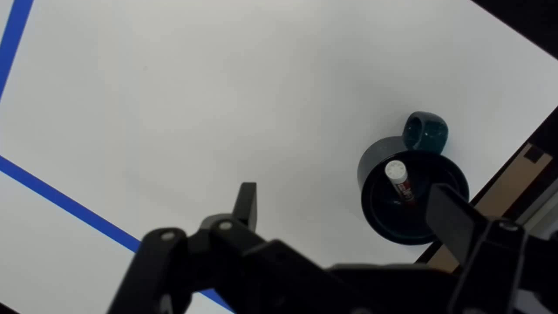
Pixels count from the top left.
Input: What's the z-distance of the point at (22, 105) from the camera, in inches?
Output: 17.8 in.
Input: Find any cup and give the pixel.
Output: (386, 216)
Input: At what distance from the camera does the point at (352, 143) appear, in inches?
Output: 16.0 in.
